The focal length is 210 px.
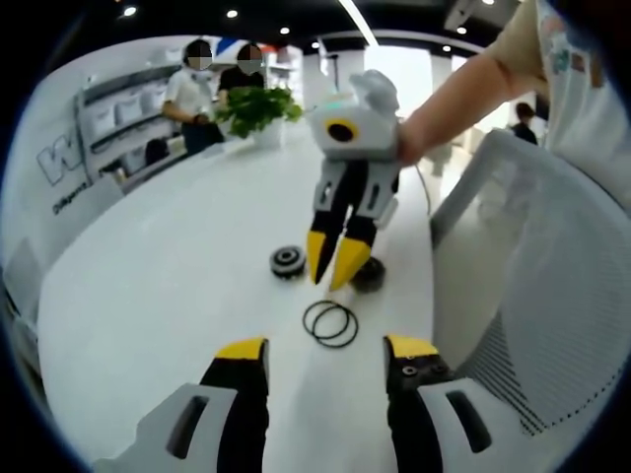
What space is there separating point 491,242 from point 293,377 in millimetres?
1910

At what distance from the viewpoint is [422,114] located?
20.5 centimetres

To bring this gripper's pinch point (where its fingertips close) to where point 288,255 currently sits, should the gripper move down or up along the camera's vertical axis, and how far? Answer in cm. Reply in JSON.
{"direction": "up", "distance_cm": 4.3}

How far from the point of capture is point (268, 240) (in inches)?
11.72

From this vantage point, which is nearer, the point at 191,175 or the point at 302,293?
the point at 302,293

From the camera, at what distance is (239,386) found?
6.2 centimetres

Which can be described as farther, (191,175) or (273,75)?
(273,75)

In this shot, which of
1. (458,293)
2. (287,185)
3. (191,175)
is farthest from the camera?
(458,293)

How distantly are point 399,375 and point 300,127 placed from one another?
1.434 meters

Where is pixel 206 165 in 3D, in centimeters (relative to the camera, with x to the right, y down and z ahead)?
(-48.5, -32.6, 74.3)

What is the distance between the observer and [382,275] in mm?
210

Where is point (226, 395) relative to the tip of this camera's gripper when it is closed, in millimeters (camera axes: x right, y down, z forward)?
(-37, -5, -62)

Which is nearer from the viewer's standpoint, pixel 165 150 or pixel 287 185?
pixel 287 185

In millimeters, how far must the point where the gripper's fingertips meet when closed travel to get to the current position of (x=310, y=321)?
82

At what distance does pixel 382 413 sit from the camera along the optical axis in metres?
0.119

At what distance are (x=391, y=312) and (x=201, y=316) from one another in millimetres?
207

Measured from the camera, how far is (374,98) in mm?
137

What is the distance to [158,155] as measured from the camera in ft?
4.902

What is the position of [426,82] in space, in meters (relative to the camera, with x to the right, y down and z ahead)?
(2.336, -3.596, 3.235)

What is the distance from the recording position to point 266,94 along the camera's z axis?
651 millimetres

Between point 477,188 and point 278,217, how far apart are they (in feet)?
1.058

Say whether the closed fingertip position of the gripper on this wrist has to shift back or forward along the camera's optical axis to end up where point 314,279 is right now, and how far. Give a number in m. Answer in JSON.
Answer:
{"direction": "forward", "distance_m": 0.077}

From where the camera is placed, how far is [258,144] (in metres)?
0.800

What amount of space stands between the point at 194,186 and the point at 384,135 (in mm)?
594

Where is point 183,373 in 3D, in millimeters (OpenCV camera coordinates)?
(-137, 130, 143)

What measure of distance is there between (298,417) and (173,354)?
0.146 m

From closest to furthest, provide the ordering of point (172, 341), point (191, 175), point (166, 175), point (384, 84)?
point (384, 84), point (172, 341), point (191, 175), point (166, 175)
